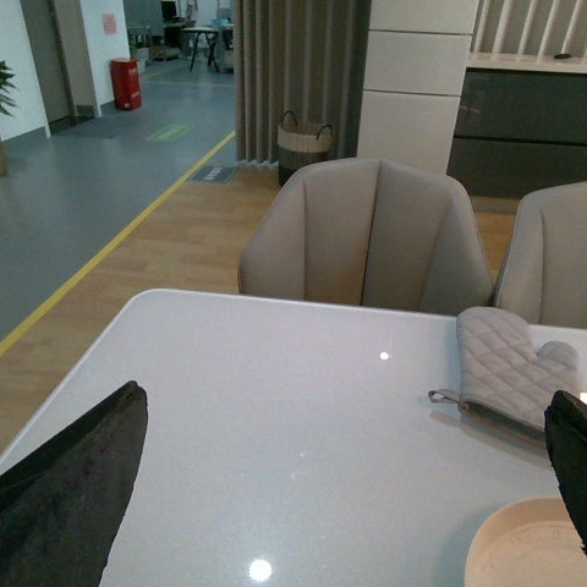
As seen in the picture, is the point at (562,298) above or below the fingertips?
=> Above.
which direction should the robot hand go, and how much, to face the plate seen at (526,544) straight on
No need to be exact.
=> 19 cm to the right; 33 cm down.
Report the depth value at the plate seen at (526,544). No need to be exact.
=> 43 cm.
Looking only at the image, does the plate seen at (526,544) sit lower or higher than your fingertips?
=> Lower.
